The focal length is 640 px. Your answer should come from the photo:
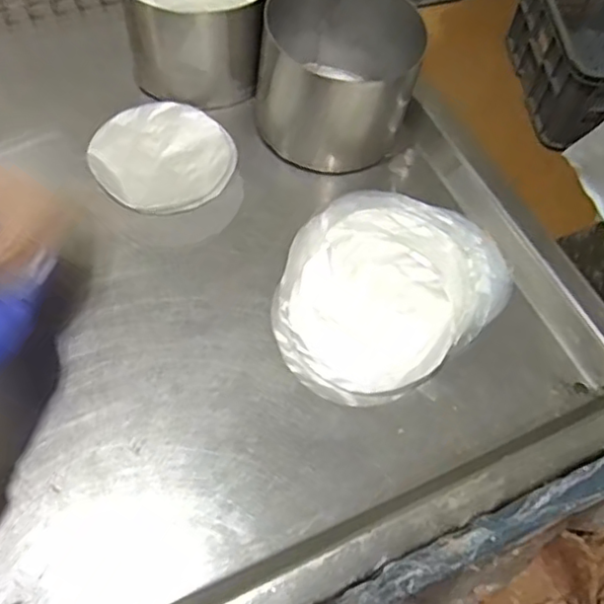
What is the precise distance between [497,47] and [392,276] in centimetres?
166.5

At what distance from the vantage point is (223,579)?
1.356 feet

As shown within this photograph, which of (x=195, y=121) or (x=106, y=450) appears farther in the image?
(x=195, y=121)

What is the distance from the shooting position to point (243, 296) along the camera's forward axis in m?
0.514

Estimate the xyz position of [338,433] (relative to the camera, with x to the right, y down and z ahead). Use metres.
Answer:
(0.027, 0.097, 0.469)

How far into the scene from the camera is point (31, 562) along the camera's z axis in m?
0.414

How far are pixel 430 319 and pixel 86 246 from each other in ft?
0.948

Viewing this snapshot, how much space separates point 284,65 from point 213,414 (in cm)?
29.9

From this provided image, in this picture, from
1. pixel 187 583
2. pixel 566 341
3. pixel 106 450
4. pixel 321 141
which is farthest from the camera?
pixel 321 141

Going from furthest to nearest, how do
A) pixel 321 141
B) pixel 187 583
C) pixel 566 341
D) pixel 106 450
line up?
pixel 321 141, pixel 566 341, pixel 106 450, pixel 187 583

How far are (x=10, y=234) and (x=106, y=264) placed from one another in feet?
0.328

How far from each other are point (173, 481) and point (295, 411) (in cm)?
10.0

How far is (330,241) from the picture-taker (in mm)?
519

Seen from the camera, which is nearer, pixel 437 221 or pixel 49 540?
pixel 49 540

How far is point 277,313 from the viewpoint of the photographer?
0.503 meters

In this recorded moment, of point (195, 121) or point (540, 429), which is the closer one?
point (540, 429)

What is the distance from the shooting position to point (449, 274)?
0.511m

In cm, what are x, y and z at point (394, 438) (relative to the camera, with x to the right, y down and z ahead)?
(6.8, 10.1, 47.0)

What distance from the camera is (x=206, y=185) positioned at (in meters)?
0.564

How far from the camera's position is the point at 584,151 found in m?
0.958

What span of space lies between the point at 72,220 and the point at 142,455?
7.01 inches

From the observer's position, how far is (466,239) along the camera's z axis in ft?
1.787

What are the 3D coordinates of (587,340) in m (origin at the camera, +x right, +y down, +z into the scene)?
(0.230, 0.031, 0.515)
